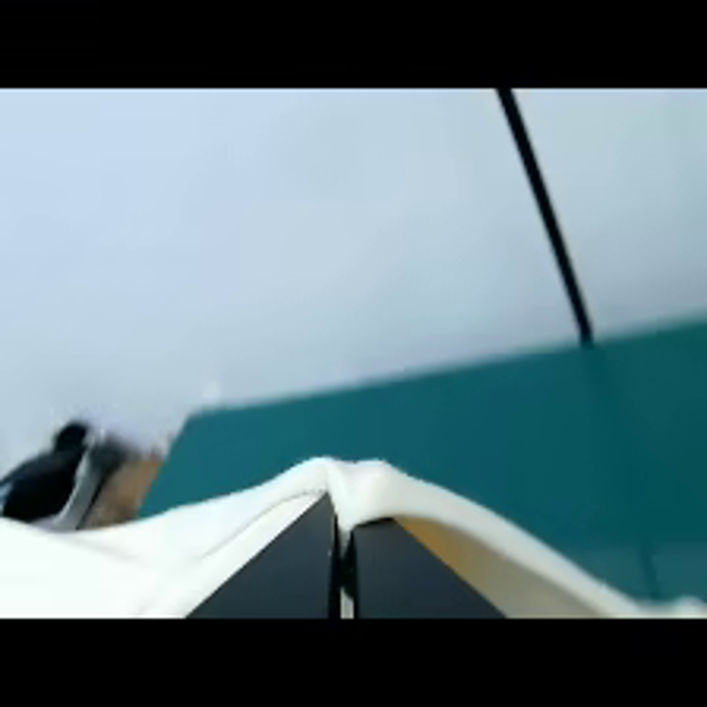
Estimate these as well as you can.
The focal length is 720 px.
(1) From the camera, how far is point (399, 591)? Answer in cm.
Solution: about 11.3 cm
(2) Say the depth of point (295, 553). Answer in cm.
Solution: about 12.9 cm
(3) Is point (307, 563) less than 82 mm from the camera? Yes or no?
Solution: no
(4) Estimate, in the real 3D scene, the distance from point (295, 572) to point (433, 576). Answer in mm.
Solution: about 23 mm
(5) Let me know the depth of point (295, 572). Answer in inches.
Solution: about 4.8 in
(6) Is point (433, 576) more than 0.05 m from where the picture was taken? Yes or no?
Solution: yes
